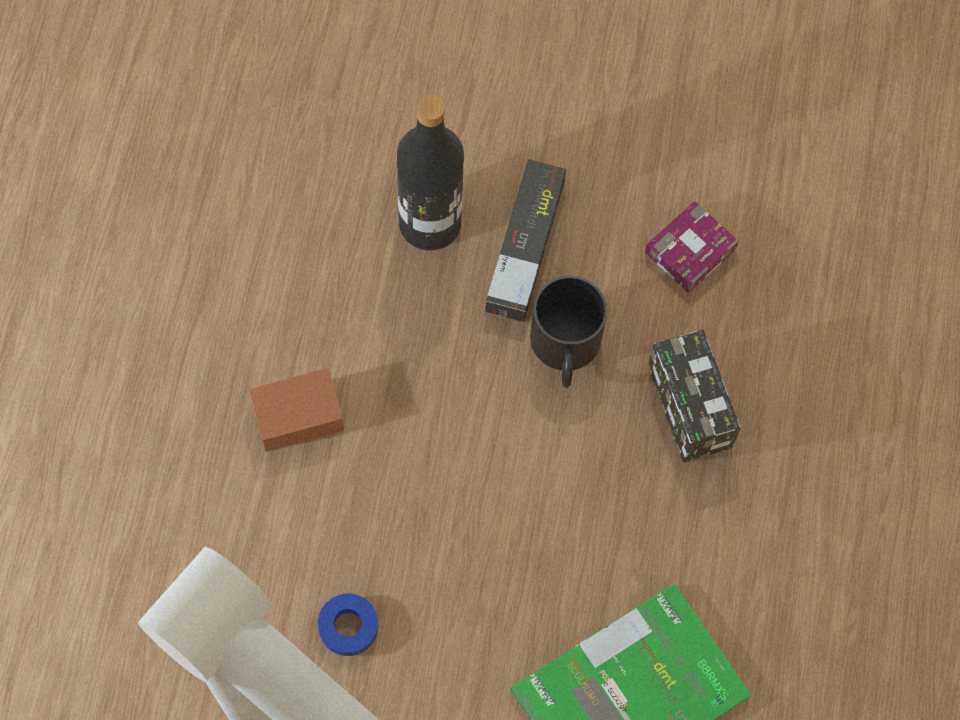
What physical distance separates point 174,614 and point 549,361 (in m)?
0.986

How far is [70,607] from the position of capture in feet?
7.926

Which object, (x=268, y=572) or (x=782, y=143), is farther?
(x=782, y=143)

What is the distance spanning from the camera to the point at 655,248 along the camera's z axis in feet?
8.396

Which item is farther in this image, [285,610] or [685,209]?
[685,209]

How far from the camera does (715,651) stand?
7.885 ft

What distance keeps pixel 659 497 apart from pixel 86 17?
0.937 metres

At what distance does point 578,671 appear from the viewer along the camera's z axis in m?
2.392

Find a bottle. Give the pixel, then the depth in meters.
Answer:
(430,179), 2.400 meters

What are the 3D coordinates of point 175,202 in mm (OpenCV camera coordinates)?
(-369, -191, 2594)

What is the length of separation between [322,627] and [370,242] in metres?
0.481

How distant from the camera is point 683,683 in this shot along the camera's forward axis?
2.390 m

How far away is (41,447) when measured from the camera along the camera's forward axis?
2.481m

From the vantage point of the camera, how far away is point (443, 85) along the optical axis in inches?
104.67

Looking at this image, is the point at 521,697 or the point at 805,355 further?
the point at 805,355

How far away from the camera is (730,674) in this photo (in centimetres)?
239.4

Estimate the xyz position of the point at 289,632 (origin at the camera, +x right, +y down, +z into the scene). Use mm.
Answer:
(-215, 307, 2412)

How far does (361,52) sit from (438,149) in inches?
13.84
